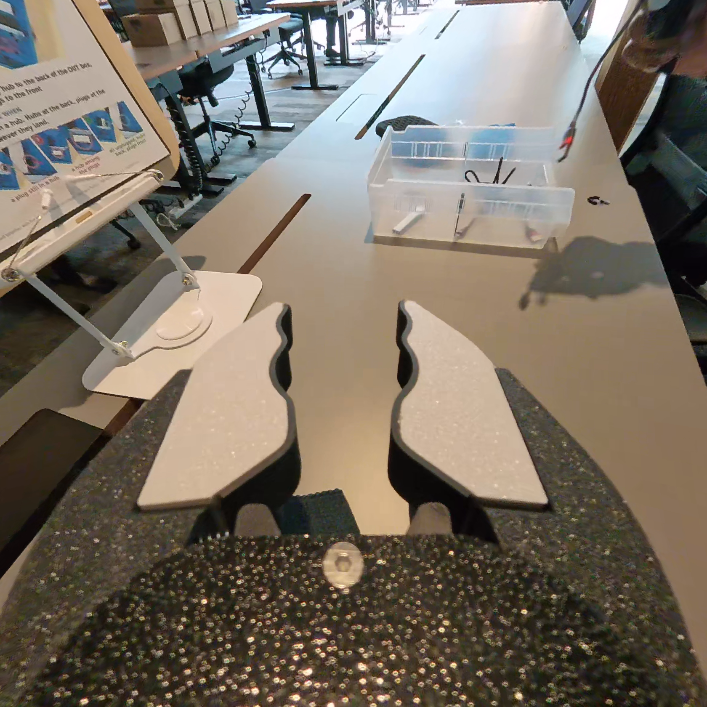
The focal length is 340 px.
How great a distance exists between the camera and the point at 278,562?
2.00 inches

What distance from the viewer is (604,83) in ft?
4.30

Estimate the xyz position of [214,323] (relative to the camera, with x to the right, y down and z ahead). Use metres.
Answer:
(-0.190, -0.042, 0.456)

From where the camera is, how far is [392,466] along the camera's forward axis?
7.8 centimetres

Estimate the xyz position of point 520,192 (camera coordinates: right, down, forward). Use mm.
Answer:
(224, -218, 449)

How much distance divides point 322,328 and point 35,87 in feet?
1.20

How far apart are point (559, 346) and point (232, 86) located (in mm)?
4972

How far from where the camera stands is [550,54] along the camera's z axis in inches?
47.57

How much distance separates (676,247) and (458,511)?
1.41 m

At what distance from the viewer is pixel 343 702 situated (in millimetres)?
40

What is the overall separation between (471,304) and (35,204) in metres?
0.49

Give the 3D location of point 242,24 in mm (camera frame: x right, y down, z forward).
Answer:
(-767, -2265, 2192)

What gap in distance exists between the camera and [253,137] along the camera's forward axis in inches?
106.61

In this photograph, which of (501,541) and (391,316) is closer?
(501,541)

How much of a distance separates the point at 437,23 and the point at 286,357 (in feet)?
8.17

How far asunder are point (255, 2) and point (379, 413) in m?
5.51

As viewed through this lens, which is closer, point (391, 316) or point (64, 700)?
point (64, 700)

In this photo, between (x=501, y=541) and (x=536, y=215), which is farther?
(x=536, y=215)

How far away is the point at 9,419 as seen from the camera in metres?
0.38

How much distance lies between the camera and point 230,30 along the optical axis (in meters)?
2.06

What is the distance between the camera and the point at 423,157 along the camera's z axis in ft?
2.04
